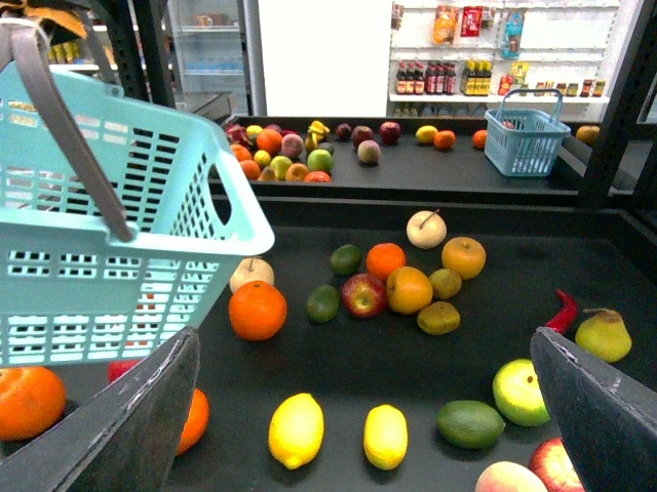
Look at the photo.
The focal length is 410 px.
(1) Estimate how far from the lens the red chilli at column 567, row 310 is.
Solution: 29.4 inches
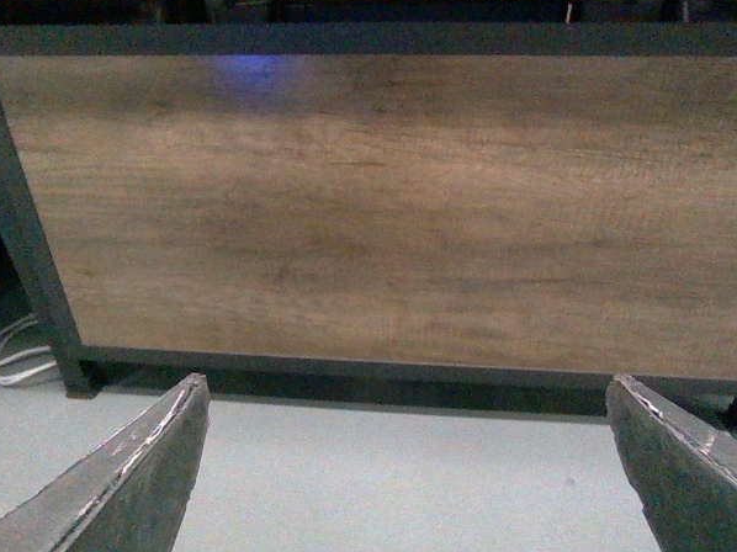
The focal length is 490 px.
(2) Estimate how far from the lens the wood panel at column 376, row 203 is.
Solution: 22.1 inches
